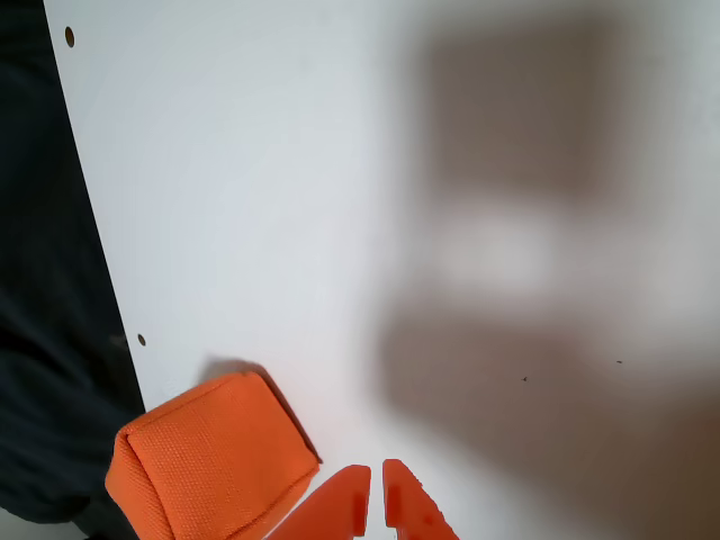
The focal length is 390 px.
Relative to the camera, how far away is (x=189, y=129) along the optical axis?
138 millimetres

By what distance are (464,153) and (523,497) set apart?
10.0cm

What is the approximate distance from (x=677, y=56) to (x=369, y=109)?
62mm

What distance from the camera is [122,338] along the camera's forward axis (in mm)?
336

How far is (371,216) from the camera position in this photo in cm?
11.0

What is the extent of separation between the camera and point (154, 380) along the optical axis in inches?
9.24

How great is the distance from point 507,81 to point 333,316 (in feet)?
0.275

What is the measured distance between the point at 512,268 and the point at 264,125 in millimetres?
83

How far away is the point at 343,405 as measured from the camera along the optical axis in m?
0.145

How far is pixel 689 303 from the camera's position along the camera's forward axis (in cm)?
7.7

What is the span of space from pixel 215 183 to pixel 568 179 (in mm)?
113

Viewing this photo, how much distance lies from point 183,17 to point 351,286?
0.325 ft

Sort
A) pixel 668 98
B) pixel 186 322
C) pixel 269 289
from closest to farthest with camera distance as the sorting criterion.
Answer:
pixel 668 98 < pixel 269 289 < pixel 186 322

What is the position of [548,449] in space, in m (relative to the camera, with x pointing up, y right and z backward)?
(-0.047, 0.051, -0.105)

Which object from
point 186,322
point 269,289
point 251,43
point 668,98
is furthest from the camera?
point 186,322

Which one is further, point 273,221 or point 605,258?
point 273,221

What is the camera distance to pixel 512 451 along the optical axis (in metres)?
0.112

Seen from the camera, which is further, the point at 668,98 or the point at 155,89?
the point at 155,89

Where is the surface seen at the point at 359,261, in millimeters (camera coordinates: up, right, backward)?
(4, 0, -118)

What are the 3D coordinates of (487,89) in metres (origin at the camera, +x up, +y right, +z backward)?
(0.040, 0.028, -0.084)

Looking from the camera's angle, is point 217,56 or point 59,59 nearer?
point 217,56

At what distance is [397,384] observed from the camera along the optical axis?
0.417 ft

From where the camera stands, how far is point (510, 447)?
0.367ft
